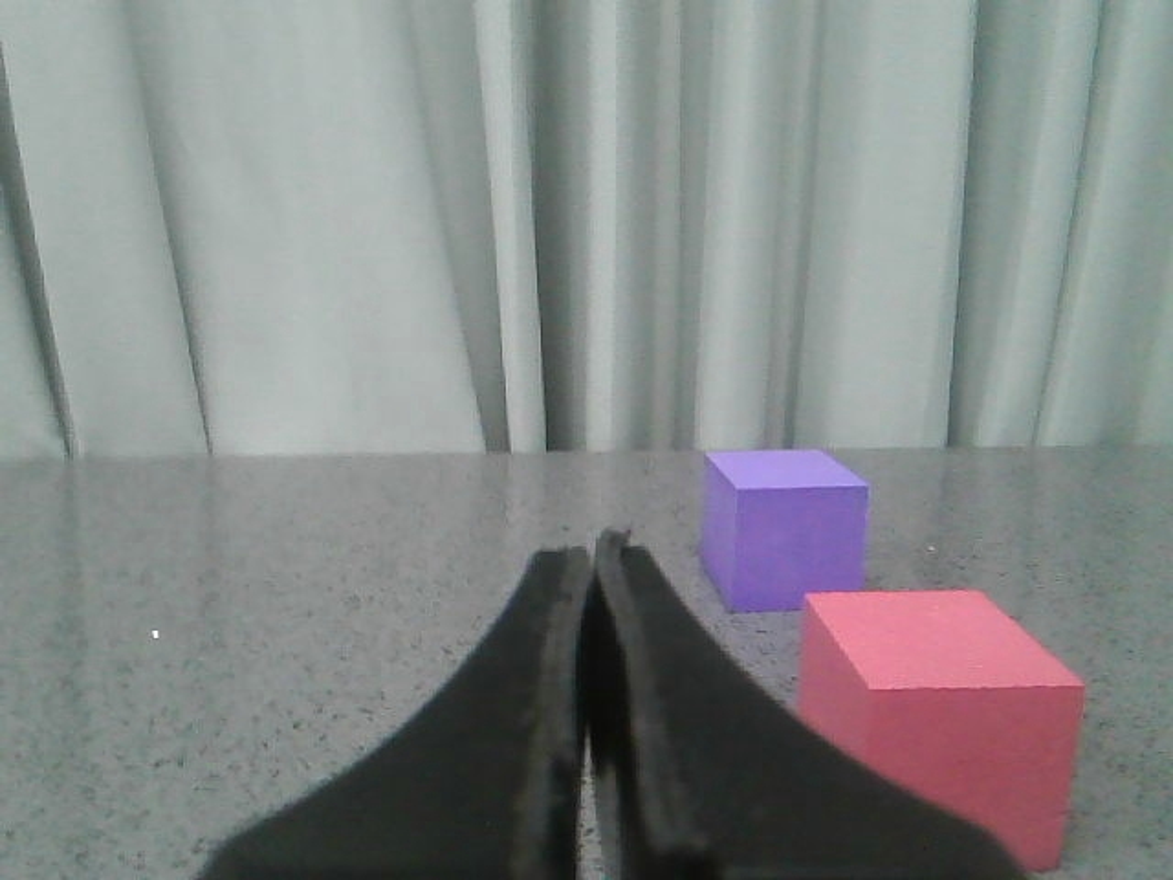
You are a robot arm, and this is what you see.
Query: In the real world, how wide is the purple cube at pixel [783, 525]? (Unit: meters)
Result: roughly 0.081 meters
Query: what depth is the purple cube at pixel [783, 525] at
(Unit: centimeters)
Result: Approximately 40.2 centimeters.
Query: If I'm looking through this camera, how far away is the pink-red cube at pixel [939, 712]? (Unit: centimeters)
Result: Around 24.1 centimeters.
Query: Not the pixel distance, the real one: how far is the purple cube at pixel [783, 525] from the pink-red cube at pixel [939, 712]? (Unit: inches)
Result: The distance is about 6.4 inches.
